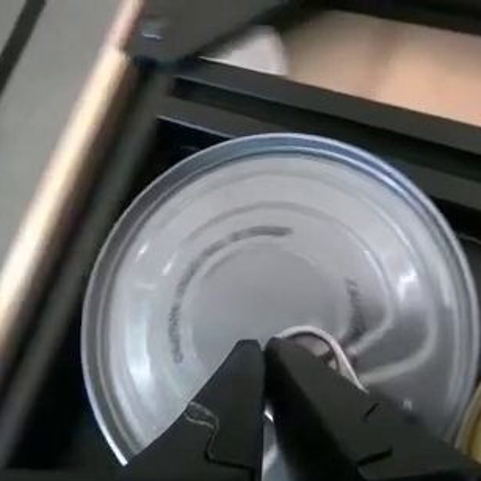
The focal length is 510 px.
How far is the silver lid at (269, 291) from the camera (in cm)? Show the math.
Physical size ~ 9.4 cm
Opposite edges: (85, 305), (471, 277)
Size in the image = sqrt((471 - 85)**2 + (305 - 277)**2) = 387 px
Depth = focal length * physical size / size in the image = 510 * 9.4 / 387 = 12.4 cm
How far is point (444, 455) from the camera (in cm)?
6.1
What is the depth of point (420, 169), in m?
0.13
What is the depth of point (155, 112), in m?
0.15
